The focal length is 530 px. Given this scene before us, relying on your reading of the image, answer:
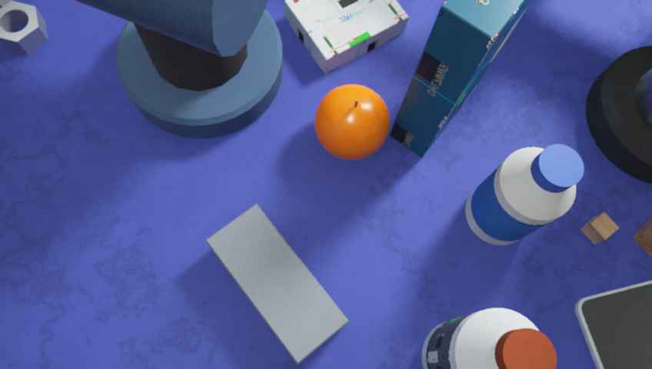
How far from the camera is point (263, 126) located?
1.547ft

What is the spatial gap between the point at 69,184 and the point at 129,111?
0.081 m

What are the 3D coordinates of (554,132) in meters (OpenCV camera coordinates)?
(0.210, -0.048, 0.486)

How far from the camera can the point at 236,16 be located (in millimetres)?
341

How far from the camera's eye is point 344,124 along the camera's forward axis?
0.416 m

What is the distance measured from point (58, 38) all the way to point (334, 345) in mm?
372

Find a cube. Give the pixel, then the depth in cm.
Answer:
[599,228], 43.9 cm

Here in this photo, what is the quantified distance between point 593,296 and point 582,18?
10.99 inches

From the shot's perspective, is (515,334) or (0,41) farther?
(0,41)

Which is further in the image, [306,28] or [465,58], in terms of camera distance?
[306,28]

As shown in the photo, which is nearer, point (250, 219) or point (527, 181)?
point (527, 181)

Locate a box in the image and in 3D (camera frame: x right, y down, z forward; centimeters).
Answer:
[453, 66], at (8.2, -7.6, 34.1)

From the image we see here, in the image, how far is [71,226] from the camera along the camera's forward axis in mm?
433

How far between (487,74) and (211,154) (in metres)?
0.268

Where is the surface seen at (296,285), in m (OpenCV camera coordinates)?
(-0.022, 0.076, 0.395)

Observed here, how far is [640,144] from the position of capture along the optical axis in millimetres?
447

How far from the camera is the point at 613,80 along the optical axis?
1.530 feet

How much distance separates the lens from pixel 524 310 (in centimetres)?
43.1

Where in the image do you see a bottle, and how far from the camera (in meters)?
(524, 194), 0.364 meters

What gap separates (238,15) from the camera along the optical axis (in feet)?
1.131
